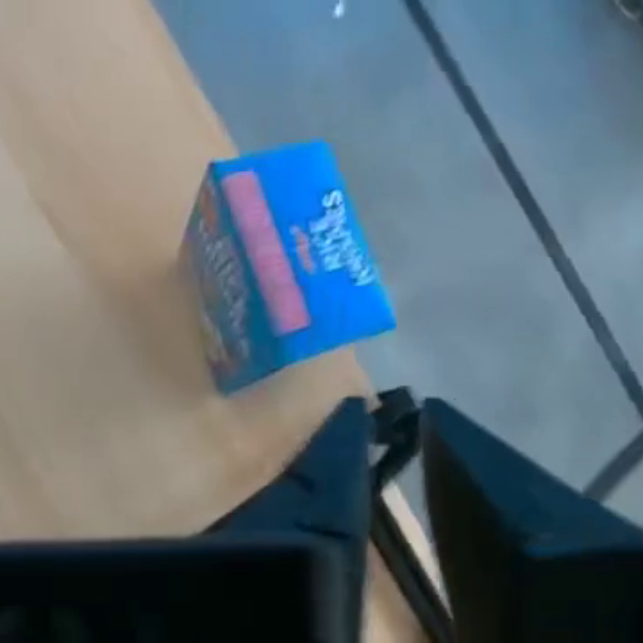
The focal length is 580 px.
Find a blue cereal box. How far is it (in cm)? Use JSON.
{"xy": [274, 252], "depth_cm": 20.3}
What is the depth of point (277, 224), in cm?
20.5
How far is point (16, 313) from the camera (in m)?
0.260
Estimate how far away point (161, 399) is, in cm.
27.8
